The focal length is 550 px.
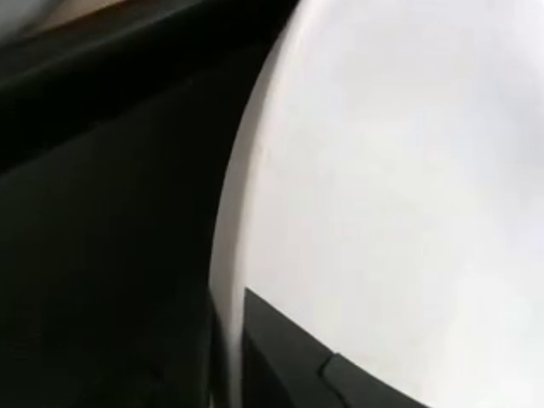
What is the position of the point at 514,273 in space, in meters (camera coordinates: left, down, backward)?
(-0.077, 0.023, -0.195)

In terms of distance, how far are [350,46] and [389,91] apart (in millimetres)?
19

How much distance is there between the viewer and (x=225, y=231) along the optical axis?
0.328 feet

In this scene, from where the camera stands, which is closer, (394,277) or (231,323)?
(231,323)

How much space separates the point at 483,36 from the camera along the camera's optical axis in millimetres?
183

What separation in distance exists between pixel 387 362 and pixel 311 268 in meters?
0.04

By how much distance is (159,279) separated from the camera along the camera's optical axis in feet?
0.47

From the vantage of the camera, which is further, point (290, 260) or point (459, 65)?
point (459, 65)

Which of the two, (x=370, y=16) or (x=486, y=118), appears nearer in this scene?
(x=370, y=16)

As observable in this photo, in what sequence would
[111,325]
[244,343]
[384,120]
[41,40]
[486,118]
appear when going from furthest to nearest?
[486,118]
[384,120]
[111,325]
[41,40]
[244,343]

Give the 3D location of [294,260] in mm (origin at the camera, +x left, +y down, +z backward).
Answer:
(-5, 13, -132)

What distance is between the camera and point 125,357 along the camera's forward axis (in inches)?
5.32

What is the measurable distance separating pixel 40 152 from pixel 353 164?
0.257ft

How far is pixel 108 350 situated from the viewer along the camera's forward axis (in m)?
0.13

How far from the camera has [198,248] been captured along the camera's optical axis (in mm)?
153

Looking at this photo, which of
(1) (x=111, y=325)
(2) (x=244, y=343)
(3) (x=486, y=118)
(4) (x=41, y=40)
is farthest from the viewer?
(3) (x=486, y=118)

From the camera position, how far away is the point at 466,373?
0.582 feet

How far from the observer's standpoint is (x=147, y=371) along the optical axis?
0.07m

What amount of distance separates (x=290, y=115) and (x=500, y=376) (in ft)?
0.38

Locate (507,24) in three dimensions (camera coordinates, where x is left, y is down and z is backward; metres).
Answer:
(-0.072, -0.056, -0.191)

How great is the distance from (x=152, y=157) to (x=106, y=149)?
13mm

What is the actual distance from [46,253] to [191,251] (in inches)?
1.61

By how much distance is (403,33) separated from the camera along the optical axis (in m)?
0.16
